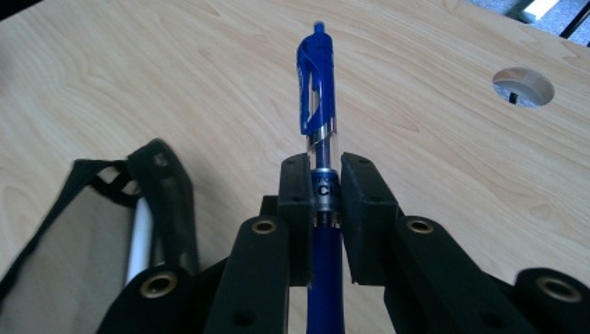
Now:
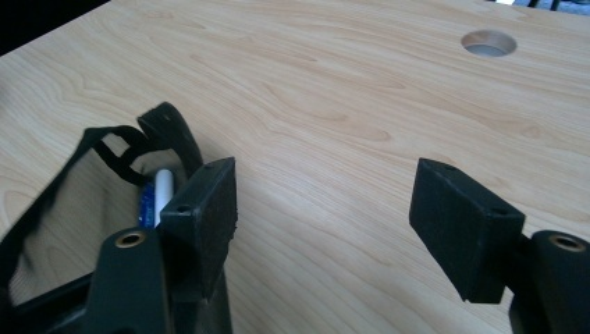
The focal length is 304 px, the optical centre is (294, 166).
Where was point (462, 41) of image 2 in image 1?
[494, 77]
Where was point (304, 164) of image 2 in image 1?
hidden
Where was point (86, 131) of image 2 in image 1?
[76, 163]
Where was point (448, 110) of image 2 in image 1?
[459, 168]
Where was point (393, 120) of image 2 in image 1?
[398, 170]
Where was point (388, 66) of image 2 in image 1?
[407, 99]
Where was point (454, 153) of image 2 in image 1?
[453, 223]
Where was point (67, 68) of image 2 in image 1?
[73, 45]
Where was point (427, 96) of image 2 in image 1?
[440, 146]
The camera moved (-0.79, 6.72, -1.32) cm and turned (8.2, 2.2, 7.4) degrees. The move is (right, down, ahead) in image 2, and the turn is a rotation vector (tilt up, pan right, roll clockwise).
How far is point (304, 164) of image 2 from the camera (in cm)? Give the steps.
Match in image 1: hidden, so can't triangulate
Depth by eye ~ 23.9 cm
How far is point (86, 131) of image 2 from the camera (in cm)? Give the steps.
Match in image 1: (76, 163)
Lens distortion: small
With the camera's turn undone = (76, 163) rotated by (-8.2, -2.2, -7.4) degrees = (59, 238)
Parallax in y = 238 - 131 = 107 px
Pixels from centre = 238 - 166 = 72 px
Depth = (focal length * move down - pixels from centre * move ahead) / parallax = (304 * 6.72 - 72 * (-1.32)) / 107 = (2042.88 - (-95.04)) / 107 = 2137.92 / 107 = 20.0 cm
